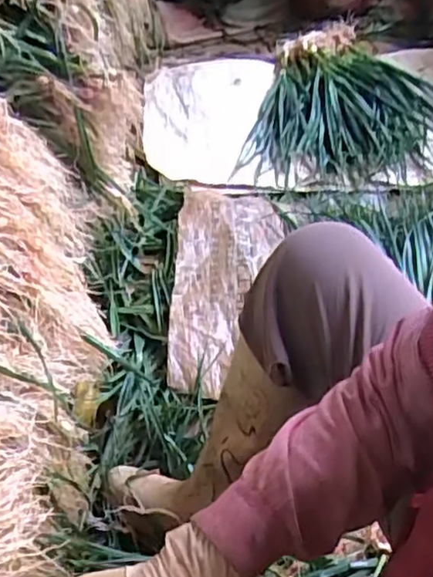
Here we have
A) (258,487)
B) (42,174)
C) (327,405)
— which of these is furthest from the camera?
(42,174)

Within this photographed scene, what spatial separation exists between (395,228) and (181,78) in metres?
0.806

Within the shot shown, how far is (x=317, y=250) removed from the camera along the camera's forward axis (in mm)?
557

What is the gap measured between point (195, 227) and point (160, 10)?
0.947 m

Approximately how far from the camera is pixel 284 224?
3.694ft

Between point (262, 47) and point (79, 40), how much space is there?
1.100 meters

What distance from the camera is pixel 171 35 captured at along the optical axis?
186.5cm

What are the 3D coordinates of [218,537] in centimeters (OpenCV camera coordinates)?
(0.1, 15.3, 35.1)

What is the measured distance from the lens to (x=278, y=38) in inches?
74.67

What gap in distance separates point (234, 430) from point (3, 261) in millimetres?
310

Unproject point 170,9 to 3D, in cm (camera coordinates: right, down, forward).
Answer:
(-11.9, -72.9, 182.0)

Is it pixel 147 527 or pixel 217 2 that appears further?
pixel 217 2

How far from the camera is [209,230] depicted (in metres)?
1.069

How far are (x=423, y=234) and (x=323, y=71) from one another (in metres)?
0.678

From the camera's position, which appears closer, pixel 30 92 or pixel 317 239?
pixel 317 239

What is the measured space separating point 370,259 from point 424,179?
2.884ft

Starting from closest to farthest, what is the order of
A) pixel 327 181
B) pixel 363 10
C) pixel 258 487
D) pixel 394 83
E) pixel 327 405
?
pixel 258 487
pixel 327 405
pixel 327 181
pixel 394 83
pixel 363 10

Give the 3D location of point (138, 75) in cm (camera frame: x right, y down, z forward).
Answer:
(-20.2, -53.9, 174.1)

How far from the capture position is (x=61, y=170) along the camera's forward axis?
34.64 inches

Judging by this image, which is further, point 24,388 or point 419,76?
point 419,76

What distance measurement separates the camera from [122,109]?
0.951m

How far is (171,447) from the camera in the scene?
0.839 meters

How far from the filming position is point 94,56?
918mm
